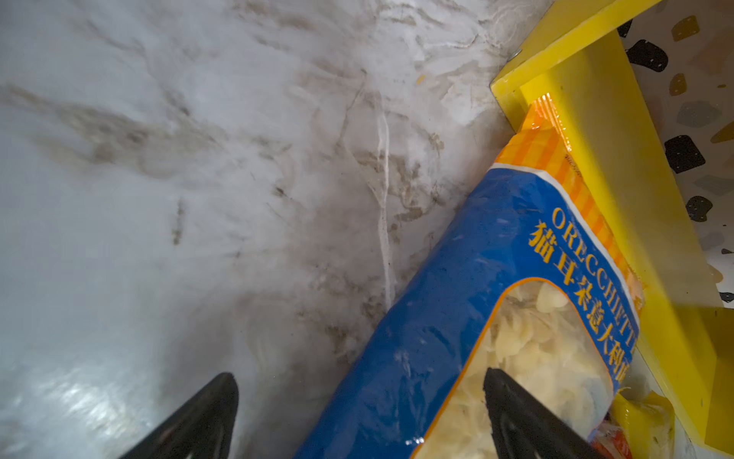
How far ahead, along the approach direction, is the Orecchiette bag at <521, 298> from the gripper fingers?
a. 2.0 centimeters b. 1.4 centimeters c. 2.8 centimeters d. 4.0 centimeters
d.
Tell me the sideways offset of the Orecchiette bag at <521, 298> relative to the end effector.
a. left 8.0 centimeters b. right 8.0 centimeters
b.
